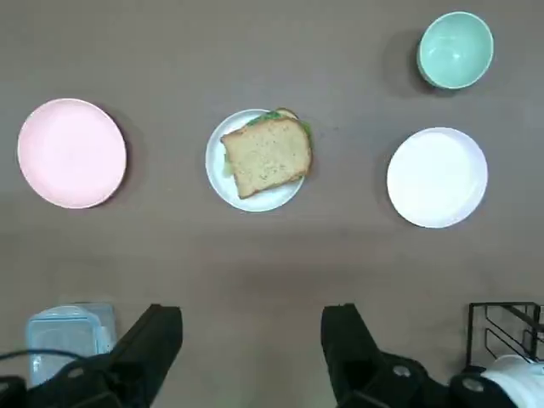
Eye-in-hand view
Prompt: Between the pale-green bowl at (456, 49) and the pale plate at (438, 177), what's the distance?
(A) 117mm (B) 225mm
Response: B

Prompt: Let's figure out how wide the pink plate at (71, 153) is.
(A) 198mm (B) 370mm (C) 106mm
Response: A

Prompt: How far into the scene is the pale plate at (438, 177), counting from the camera?
(A) 612mm (B) 340mm (C) 189mm (D) 1100mm
Response: A

Prompt: Tell me the distance from the camera to the pink plate at (71, 153).
(A) 190mm (B) 615mm (C) 342mm
Response: B

